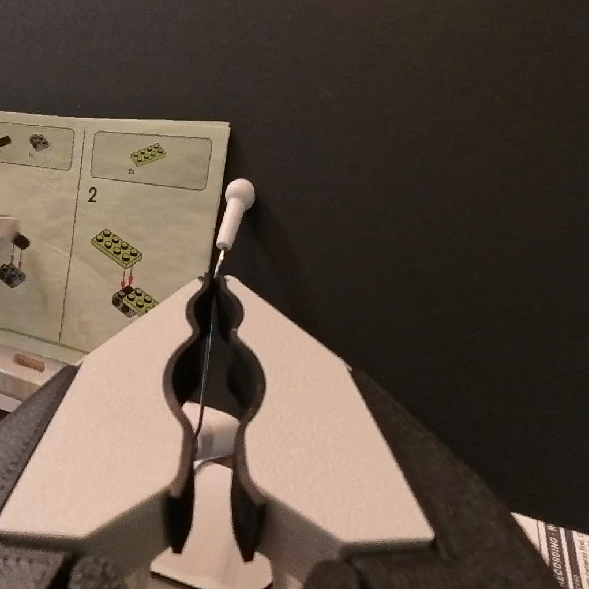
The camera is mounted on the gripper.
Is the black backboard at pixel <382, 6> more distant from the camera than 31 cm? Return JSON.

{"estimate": false}

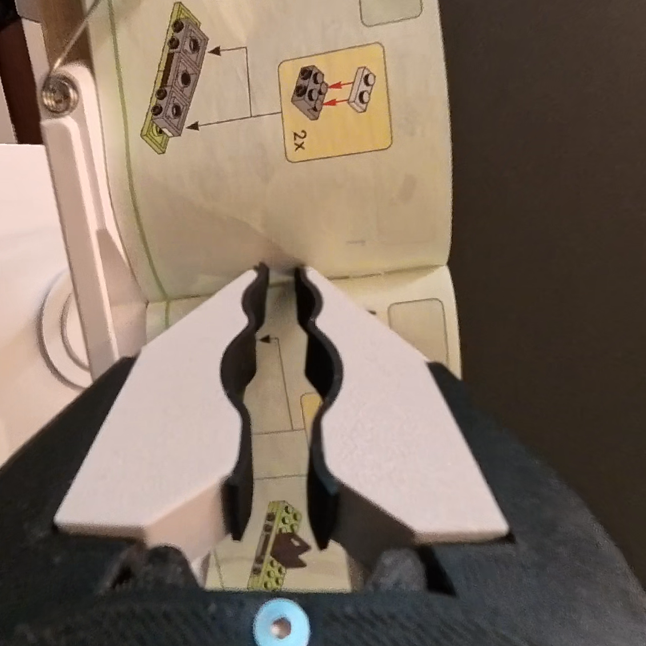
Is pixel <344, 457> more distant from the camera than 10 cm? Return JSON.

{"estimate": false}

